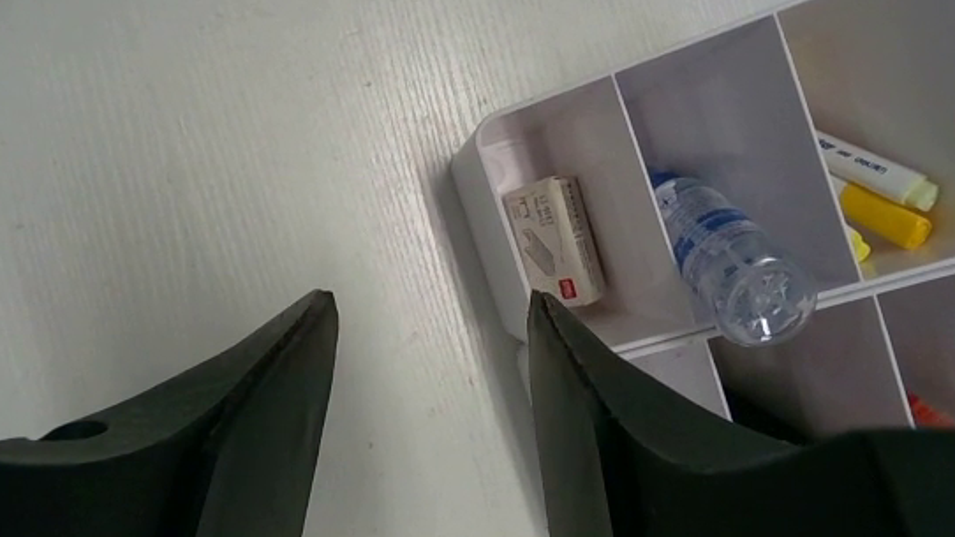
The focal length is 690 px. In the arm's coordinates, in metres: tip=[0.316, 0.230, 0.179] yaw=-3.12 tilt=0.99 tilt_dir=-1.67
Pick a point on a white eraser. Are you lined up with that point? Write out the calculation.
White eraser: pixel (548, 217)
Spot straight below the gripper: (379, 300)
Offset right in the picture ≈ 0.068 m
Offset up in the picture ≈ 0.036 m
Picture right, in the arm's axes = (cos(yaw), sin(yaw)) = (cos(-3.12), sin(-3.12)) = (-1.000, -0.022)
Picture up, in the arm's axes = (-sin(yaw), cos(yaw)) = (0.022, -1.000)
Move = offset right · picture right + offset up · picture up = 0.068 · (-1.000, -0.022) + 0.036 · (0.022, -1.000) = (-0.067, -0.037) m
New position = tip + move = (0.316, 0.230) + (-0.067, -0.037) = (0.249, 0.193) m
Distance to move = √((-0.067)² + (-0.037)²) = 0.077 m
Lined up (within 0.02 m)? 0.077 ≥ 0.02, so no
